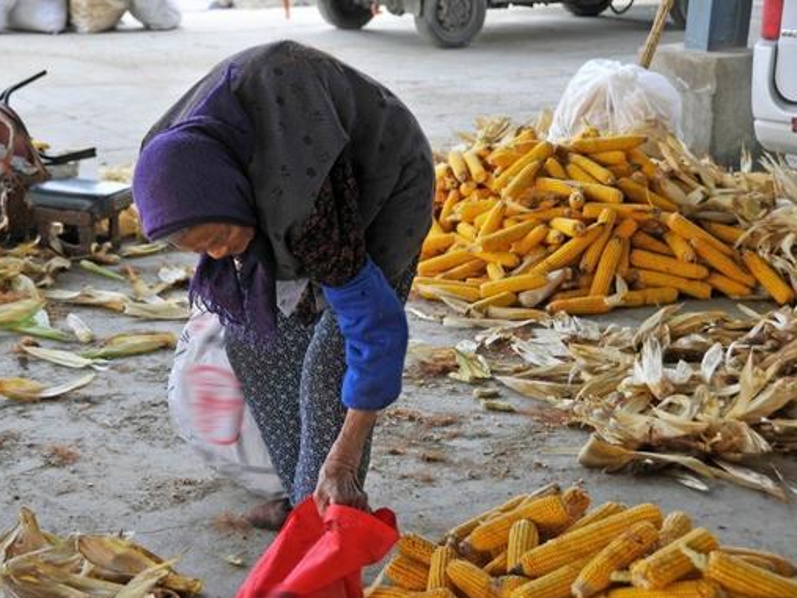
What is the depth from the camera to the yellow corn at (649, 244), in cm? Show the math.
Edge pixels: (631, 239), (672, 251)
Actual size parallel to the image plane: about 19.5 cm
Size in the image = sqrt((672 - 631)^2 + (251 - 239)^2) = 43 px
Focal length: about 1290 px
Distance from the camera = focal length * actual size / size in the image = 1290 * 19.5 / 43 = 585.0 cm
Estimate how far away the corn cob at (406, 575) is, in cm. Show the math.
Edge pixels: (384, 573), (428, 573)
Actual size parallel to the image plane: about 9.9 cm
Size in the image = 428 - 384 = 44 px
Distance from the camera = focal length * actual size / size in the image = 1290 * 9.9 / 44 = 290.2 cm
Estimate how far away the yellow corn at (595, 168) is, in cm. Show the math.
Edge pixels: (568, 155), (614, 181)
Actual size parallel to the image plane: about 24.7 cm
Size in the image = sqrt((614 - 568)^2 + (181 - 155)^2) = 53 px
Distance from the camera = focal length * actual size / size in the image = 1290 * 24.7 / 53 = 601.2 cm
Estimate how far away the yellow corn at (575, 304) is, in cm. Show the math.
Edge pixels: (547, 309), (612, 305)
Actual size parallel to the image plane: about 28.2 cm
Size in the image = sqrt((612 - 547)^2 + (309 - 305)^2) = 65 px
Distance from the camera = focal length * actual size / size in the image = 1290 * 28.2 / 65 = 559.7 cm
